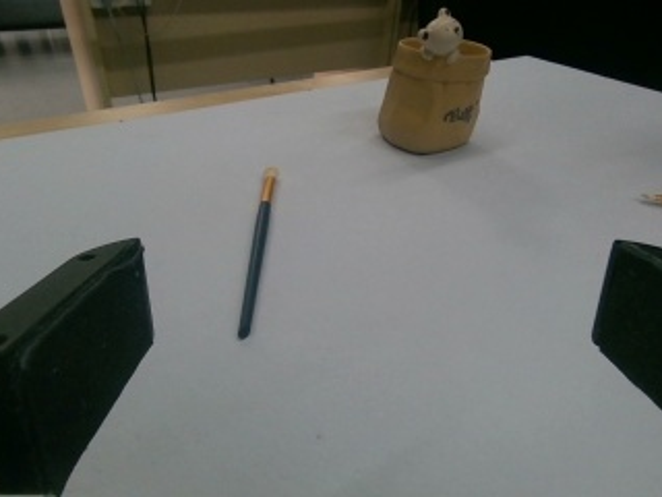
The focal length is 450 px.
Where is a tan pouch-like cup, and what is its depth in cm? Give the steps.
Pixel: (433, 98)
Endpoints: (392, 71), (480, 95)
Size in pixels = √((480 − 392)² + (95 − 71)²) = 91 px
True size ≈ 7.3 cm
Distance from the camera = focal length × true size / size in pixels = 450 × 7.3 / 91 = 36.1 cm
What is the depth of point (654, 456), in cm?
16.7
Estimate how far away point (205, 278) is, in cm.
23.4
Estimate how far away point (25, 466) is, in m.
0.060
